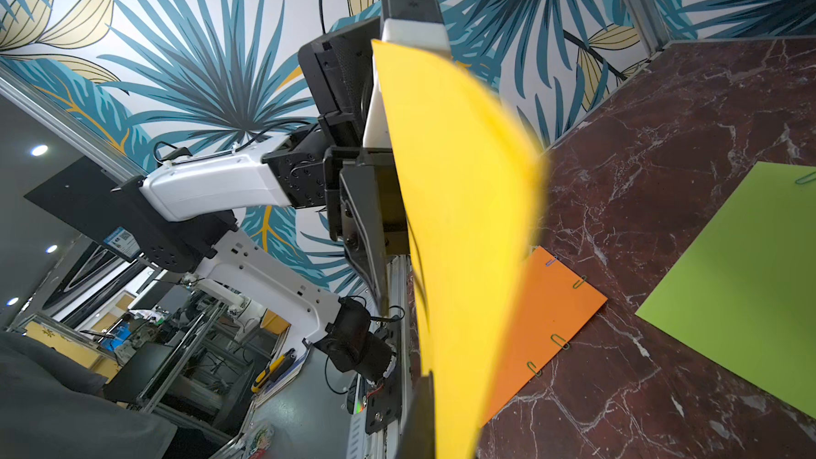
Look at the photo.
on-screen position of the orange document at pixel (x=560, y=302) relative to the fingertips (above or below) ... above
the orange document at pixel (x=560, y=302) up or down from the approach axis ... down
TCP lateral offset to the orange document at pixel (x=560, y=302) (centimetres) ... right by 16.6
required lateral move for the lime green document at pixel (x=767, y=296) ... right
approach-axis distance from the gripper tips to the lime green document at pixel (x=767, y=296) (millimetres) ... 150
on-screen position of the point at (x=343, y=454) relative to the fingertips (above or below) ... below
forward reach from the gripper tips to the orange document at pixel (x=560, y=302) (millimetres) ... 254
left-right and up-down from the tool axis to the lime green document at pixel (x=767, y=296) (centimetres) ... right by 29.0 / down by 9.0
